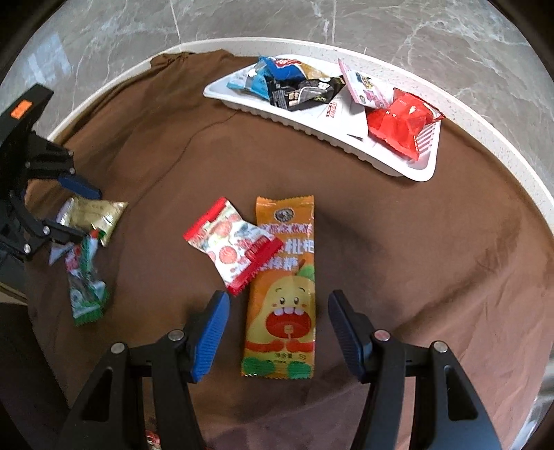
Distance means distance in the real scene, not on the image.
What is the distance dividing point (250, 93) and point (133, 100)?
0.28 metres

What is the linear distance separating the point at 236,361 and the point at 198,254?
8.6cm

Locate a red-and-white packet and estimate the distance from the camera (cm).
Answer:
(232, 249), 14.7 cm

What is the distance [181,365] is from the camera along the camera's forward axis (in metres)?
0.06

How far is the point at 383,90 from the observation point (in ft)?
0.73

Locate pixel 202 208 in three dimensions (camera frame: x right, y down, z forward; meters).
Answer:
(-0.067, -0.028, 0.180)

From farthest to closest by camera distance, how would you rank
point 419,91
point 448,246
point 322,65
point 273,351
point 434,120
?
point 322,65 > point 419,91 > point 434,120 > point 448,246 > point 273,351

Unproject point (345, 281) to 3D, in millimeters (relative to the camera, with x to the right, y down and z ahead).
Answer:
(48, 30, 145)

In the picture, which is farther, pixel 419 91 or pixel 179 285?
pixel 419 91

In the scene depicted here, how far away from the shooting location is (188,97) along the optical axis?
0.25 meters

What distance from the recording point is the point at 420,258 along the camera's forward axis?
0.489 ft

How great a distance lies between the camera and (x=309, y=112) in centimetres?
21.5

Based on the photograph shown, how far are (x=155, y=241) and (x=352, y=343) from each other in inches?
6.72

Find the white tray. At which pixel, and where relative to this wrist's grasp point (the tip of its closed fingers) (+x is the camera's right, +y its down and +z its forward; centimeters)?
(312, 128), offset (2.9, -13.6, 4.0)

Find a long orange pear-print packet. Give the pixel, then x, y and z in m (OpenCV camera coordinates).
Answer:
(284, 294), at (0.004, 0.036, 0.136)

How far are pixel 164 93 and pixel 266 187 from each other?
11.73 inches

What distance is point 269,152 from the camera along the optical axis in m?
0.19

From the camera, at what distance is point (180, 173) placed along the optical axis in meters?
0.20

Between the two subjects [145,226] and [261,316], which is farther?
[145,226]

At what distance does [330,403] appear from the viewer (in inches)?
4.25
